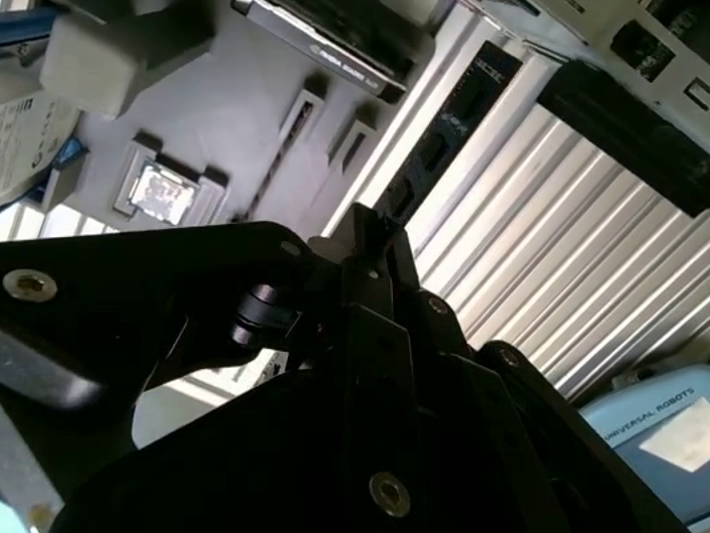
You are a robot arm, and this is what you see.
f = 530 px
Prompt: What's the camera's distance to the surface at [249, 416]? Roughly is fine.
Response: Roughly 8 cm.

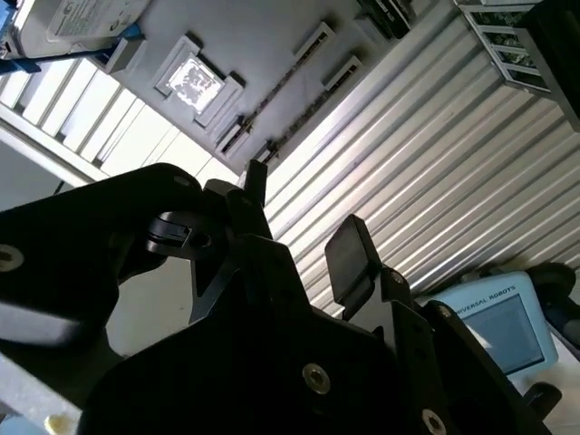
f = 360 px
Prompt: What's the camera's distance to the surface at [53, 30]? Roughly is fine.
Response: Roughly 20 cm.

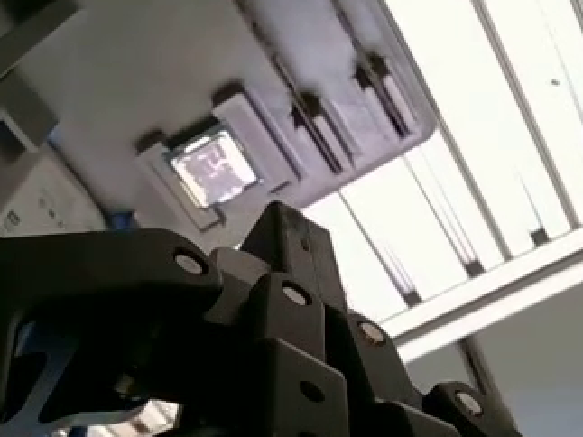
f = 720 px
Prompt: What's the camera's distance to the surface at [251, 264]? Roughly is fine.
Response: Roughly 13 cm.

